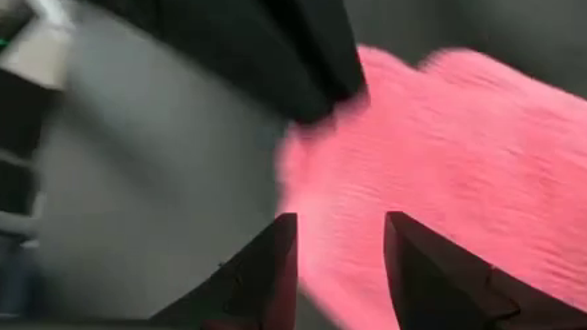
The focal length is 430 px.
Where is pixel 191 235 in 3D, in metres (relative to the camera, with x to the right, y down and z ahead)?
(-0.055, 0.038, 0.235)

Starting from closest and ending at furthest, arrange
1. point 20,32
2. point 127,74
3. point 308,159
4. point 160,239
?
point 308,159 → point 160,239 → point 127,74 → point 20,32

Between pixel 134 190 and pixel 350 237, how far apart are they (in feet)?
0.554

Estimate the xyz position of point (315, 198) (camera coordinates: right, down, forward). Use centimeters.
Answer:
(1.0, 1.4, 18.8)

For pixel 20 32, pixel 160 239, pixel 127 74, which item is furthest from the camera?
pixel 20 32

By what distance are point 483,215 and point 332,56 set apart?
0.089 meters

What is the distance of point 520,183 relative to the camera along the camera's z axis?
0.140 m

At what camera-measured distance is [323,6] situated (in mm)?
84

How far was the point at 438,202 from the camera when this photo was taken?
15.5 centimetres

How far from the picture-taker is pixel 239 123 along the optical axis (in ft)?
0.791

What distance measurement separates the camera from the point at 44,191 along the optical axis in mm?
362

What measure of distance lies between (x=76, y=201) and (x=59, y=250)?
0.122ft

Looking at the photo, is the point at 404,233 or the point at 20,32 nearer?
the point at 404,233

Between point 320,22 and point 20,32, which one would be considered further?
point 20,32

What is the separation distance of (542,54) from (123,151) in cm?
26.2

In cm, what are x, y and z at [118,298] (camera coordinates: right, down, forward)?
(-10.3, 7.9, 25.7)

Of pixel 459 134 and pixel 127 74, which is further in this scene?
pixel 127 74

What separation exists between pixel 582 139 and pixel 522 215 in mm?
30

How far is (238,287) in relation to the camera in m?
0.066

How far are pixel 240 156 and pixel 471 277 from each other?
0.568 ft

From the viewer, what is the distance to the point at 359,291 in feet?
0.531

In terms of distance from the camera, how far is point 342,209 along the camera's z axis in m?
0.178

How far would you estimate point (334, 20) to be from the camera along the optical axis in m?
0.086
